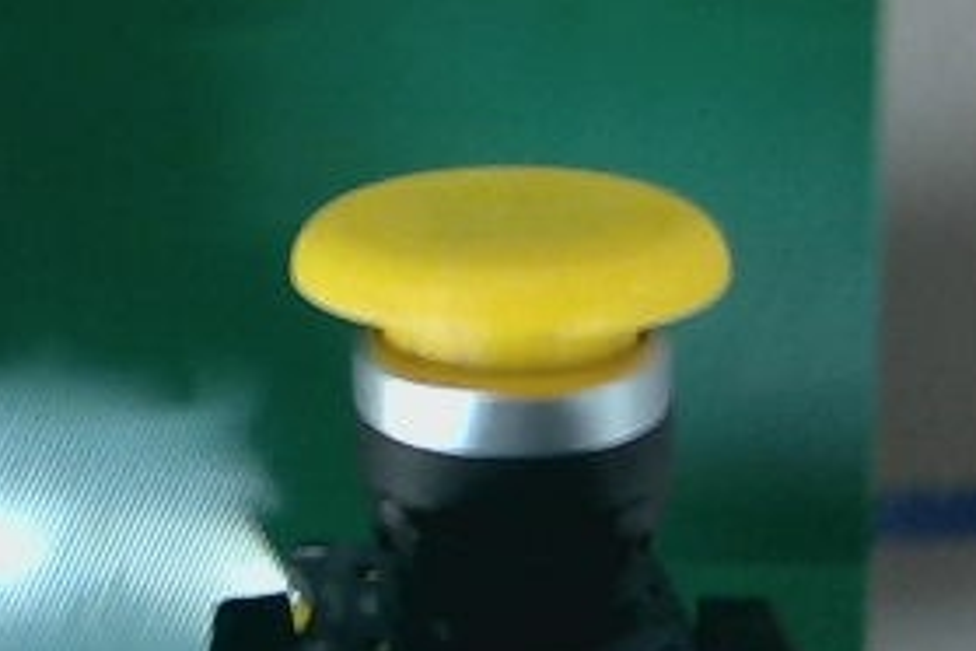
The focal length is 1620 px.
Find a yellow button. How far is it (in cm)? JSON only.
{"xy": [484, 267], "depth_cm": 13.6}
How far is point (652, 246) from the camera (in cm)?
14.0
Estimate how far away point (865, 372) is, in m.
0.22
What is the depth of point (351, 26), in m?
0.21
